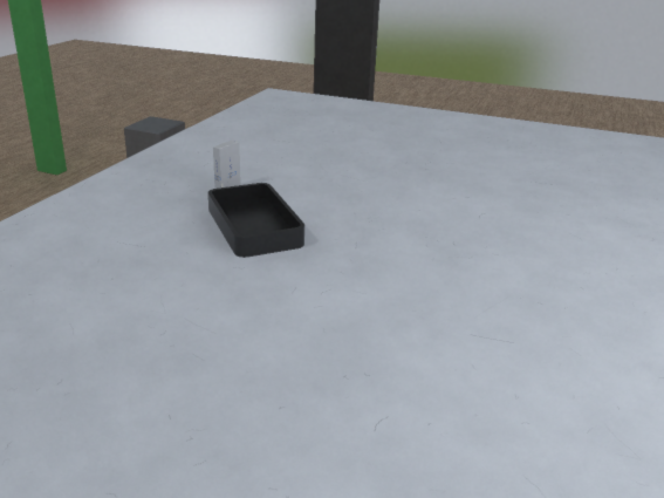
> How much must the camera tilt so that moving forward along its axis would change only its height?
~62°
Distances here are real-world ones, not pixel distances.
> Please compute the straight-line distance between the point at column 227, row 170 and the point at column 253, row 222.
~10 cm
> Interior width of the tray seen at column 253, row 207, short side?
~7 cm
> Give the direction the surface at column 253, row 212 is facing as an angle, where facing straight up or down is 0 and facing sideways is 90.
~0°
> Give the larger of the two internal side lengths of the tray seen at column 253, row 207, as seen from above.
~12 cm
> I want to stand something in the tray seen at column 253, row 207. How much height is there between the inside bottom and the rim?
~2 cm
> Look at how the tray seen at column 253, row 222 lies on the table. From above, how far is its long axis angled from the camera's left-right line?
~66°
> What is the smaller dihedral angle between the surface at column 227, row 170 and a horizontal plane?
~90°
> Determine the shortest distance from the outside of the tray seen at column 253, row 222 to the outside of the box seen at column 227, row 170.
~3 cm
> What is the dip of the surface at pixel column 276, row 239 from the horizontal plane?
~89°
